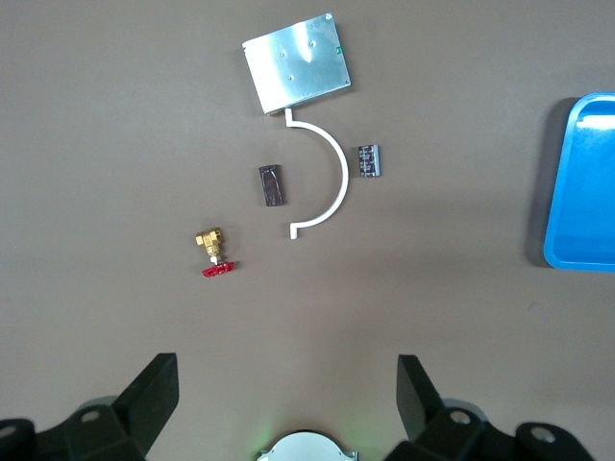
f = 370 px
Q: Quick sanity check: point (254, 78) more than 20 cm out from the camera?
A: Yep
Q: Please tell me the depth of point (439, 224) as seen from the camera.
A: 60.1 cm
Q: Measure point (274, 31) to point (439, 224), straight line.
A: 38.9 cm
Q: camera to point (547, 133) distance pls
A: 56.5 cm
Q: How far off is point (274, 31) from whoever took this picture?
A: 54.4 cm
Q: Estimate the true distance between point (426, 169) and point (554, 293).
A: 30.8 cm
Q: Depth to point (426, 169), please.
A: 58.3 cm
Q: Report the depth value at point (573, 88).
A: 55.0 cm
